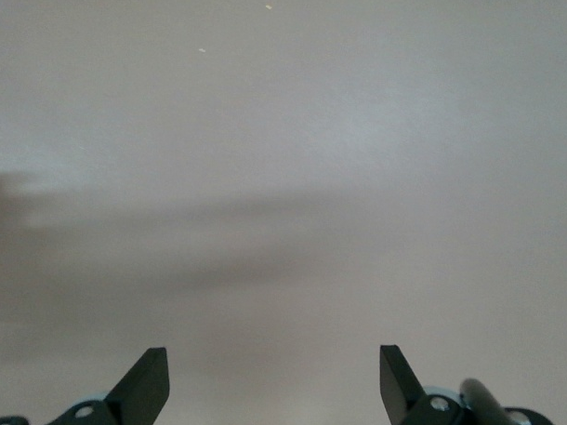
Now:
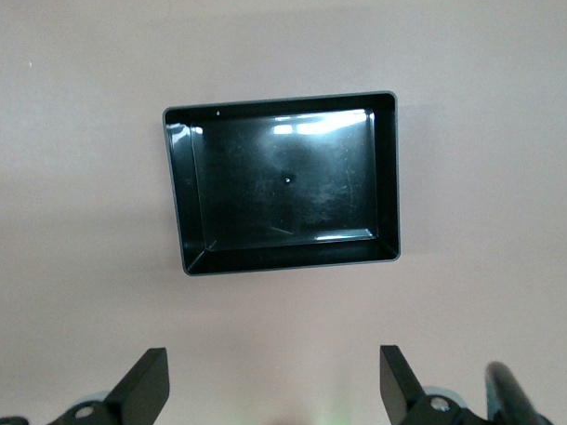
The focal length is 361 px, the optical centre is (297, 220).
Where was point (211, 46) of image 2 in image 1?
[172, 111]
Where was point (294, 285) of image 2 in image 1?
[277, 353]
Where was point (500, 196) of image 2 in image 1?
[498, 250]
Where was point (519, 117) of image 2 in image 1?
[512, 163]
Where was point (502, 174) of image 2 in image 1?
[498, 226]
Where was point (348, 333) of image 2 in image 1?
[338, 402]
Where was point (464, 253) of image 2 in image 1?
[461, 313]
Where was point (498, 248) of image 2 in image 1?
[501, 307]
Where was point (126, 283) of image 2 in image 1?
[105, 356]
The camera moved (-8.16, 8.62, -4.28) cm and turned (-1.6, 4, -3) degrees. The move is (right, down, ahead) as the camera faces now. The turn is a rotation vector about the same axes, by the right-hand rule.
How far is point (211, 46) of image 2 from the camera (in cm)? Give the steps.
Same point in image 1: (172, 111)
Lens distortion: small
Without the rotation = (172, 111) rotated by (1.6, -4, 3) degrees = (148, 89)
Parallax in x = 148 - 211 = -63 px
Pixels from centre = 148 - 297 = -149 px
Depth = (focal length * move right - pixels from centre * move ahead) / parallax = (361 * (-8.16) - (-149) * (-4.28)) / (-63) = (-2945.76 - 637.72) / (-63) = -3583.48 / (-63) = 56.9 cm
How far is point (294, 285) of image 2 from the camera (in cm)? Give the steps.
Same point in image 1: (277, 353)
Lens distortion: small
Without the rotation = (277, 353) rotated by (1.6, -4, 3) degrees = (245, 341)
Parallax in y = 341 - 285 = 56 px
Pixels from centre = 341 - 220 = 121 px
Depth = (focal length * move down - pixels from centre * move ahead) / parallax = (361 * 8.62 - 121 * (-4.28)) / 56 = (3111.82 - (-517.88)) / 56 = 3629.7 / 56 = 64.8 cm
